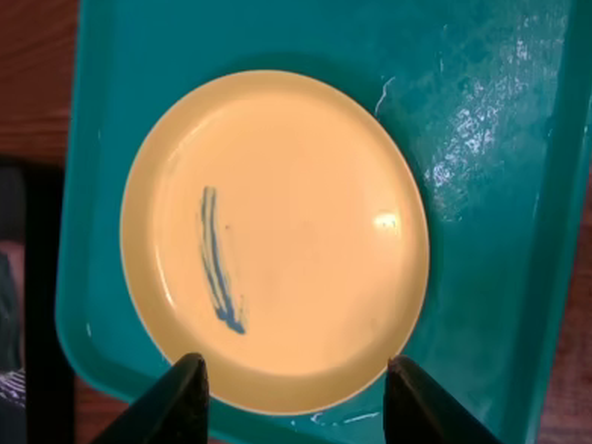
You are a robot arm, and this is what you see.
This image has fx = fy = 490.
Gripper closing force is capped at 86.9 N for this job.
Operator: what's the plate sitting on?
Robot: The plate is sitting on a teal tray.
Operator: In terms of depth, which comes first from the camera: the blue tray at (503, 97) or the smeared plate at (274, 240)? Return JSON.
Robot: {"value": "blue tray"}
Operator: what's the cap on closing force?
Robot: Closing force is capped at 86.9 N.
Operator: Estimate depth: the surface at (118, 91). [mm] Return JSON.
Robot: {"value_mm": 320}
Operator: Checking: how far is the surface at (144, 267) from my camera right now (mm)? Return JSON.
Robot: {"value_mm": 309}
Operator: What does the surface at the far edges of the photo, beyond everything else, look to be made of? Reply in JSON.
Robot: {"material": "wood"}
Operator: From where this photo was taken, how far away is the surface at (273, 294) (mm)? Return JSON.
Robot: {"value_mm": 285}
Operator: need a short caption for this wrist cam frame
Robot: Round plate with a streaky mark, seen from above
